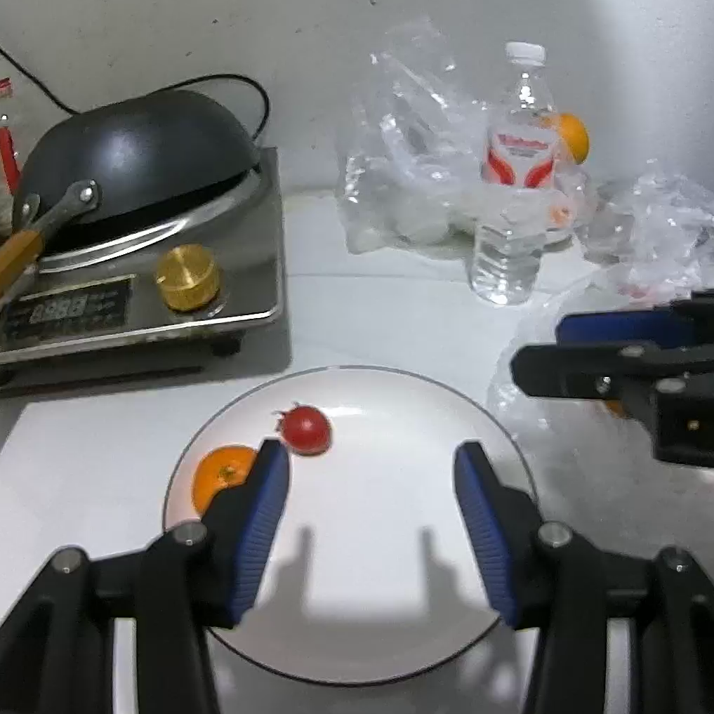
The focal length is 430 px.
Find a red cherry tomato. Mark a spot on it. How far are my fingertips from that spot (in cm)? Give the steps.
Where the fingertips would meet: at (367, 456), depth ~ 13.1 cm
Red cherry tomato: at (306, 429), depth ~ 22.4 cm
Ahead = object depth - fingertip depth = 22.4 - 13.1 = 9.3 cm
Right of the fingertips ~ -3.3 cm
Down from the fingertips ~ 1.0 cm
Distance = sqrt(ahead**2 + right**2 + down**2) = sqrt(9.3**2 + (-3.3)**2 + 1.0**2) = 9.9 cm
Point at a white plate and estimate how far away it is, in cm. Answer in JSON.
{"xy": [406, 425], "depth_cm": 24.4}
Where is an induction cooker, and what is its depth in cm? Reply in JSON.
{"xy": [147, 306], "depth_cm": 24.8}
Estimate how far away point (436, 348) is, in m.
0.321
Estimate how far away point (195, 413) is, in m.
0.268
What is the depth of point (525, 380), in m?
0.146
